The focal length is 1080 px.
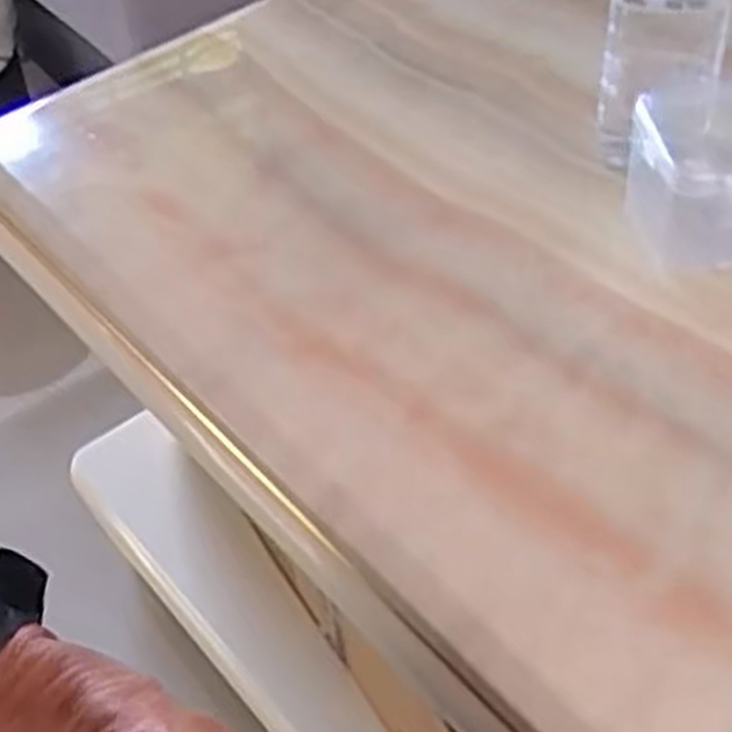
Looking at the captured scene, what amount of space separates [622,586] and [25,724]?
246mm

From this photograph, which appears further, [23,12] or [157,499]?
[23,12]

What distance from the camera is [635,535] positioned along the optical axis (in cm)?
46.2

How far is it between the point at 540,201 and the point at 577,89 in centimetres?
14.1

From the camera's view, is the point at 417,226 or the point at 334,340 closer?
the point at 334,340

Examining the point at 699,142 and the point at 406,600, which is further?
the point at 699,142

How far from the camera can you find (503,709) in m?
0.425

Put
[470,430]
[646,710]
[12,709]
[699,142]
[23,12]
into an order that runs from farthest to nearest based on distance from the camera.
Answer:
1. [23,12]
2. [699,142]
3. [470,430]
4. [646,710]
5. [12,709]

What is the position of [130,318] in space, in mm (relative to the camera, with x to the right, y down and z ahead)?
(-130, -26, 586)

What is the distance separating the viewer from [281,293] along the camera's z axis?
586mm

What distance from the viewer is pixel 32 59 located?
1366 mm

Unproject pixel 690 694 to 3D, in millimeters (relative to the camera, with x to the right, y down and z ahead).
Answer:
(122, 125, 415)

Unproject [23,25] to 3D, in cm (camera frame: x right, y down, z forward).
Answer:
(-42.2, -41.9, 130.8)

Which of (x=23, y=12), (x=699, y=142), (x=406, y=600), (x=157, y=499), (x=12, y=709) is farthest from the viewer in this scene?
(x=23, y=12)

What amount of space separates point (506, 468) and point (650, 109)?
0.236 meters

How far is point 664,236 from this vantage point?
596 mm

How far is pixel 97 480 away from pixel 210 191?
383 mm

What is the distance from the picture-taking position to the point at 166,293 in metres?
0.588

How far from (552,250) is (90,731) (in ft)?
1.273

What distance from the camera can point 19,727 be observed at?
31.4 centimetres

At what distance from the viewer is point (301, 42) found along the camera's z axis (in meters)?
0.783

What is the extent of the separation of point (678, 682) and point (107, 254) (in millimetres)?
390

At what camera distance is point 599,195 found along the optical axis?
0.630 metres
